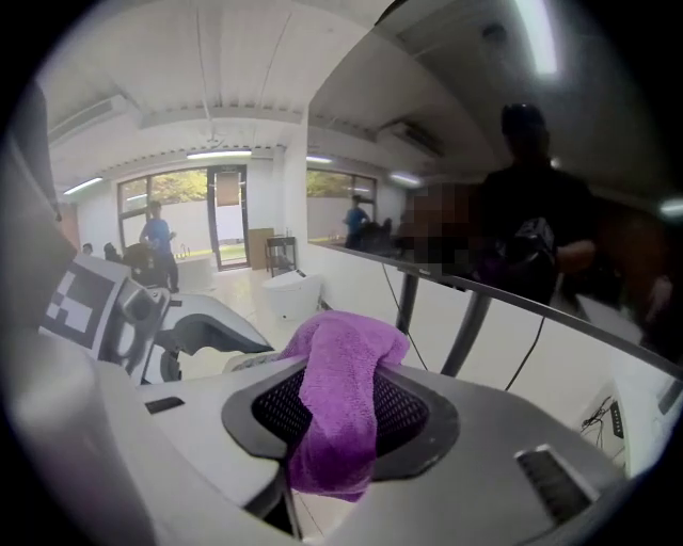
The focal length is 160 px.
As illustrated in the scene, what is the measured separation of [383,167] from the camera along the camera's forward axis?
0.297 meters

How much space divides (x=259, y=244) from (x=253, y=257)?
35.8 cm

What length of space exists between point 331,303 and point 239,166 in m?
3.893

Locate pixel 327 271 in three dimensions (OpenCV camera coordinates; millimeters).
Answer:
(-174, -36, 1832)

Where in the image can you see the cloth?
[343, 405]

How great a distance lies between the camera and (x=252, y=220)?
3518 millimetres

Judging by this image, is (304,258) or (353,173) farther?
(304,258)

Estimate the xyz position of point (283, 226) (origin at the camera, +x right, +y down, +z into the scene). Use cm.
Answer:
(-139.7, -113.9, 361.1)

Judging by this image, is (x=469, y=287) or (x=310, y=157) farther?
(x=310, y=157)

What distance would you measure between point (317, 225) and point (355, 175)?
298 millimetres

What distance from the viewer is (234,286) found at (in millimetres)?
2741

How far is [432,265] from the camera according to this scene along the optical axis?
0.245m

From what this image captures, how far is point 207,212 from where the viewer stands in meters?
3.095

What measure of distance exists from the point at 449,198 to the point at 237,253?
446.8 cm

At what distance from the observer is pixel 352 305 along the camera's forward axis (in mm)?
1452

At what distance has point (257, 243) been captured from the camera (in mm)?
3586

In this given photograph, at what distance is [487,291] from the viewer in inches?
6.83

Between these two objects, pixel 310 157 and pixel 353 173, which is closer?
pixel 353 173
